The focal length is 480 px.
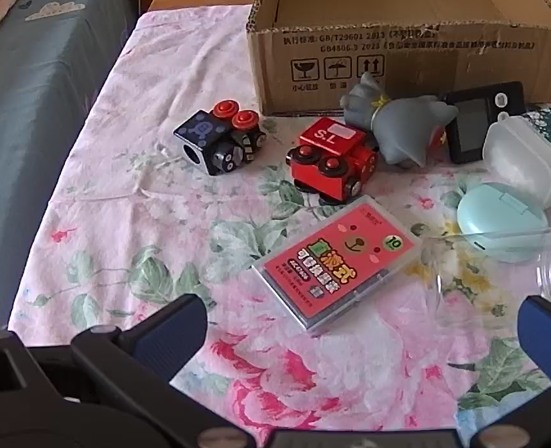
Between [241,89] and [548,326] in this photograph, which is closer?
[548,326]

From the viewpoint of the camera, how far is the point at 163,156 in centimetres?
35.8

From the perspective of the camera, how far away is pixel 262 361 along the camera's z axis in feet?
0.804

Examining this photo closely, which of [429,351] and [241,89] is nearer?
[429,351]

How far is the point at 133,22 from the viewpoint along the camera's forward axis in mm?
1142

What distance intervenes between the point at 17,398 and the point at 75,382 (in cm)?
2.2

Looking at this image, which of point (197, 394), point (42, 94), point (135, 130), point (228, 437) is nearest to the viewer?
point (228, 437)

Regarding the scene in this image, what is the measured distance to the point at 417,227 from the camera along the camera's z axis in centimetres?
28.9

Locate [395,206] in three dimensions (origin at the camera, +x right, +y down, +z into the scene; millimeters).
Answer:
(78, -11, 303)

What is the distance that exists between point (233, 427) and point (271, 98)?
0.315 meters

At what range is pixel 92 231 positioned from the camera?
0.319 meters

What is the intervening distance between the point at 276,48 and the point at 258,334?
0.194 meters

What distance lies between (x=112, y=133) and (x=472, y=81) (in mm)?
296

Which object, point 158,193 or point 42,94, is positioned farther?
point 42,94

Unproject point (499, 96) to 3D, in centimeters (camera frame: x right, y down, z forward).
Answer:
(15.9, -9.2, 30.8)

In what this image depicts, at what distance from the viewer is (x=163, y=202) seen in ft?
1.074

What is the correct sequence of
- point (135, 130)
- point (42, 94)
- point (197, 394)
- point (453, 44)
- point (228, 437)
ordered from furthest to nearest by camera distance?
1. point (42, 94)
2. point (135, 130)
3. point (453, 44)
4. point (197, 394)
5. point (228, 437)

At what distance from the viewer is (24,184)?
19.85 inches

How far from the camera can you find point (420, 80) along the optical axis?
1.110 ft

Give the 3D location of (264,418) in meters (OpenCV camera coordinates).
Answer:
(-0.008, 0.096, 0.222)

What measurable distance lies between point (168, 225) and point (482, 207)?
0.200 metres

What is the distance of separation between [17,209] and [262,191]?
321 millimetres

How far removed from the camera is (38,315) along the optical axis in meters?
0.276
